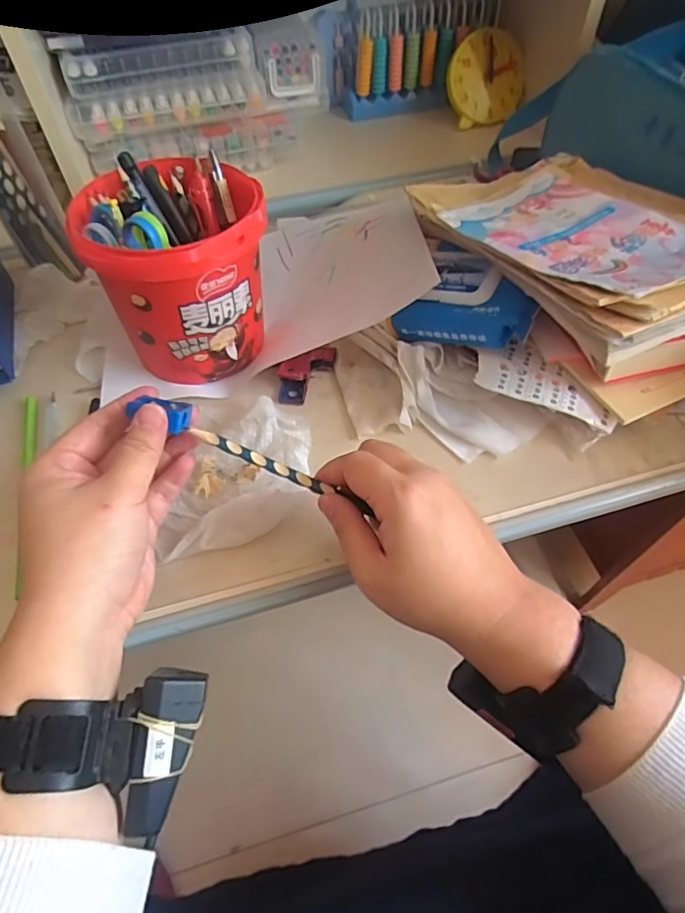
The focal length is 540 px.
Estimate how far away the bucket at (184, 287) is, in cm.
41.4
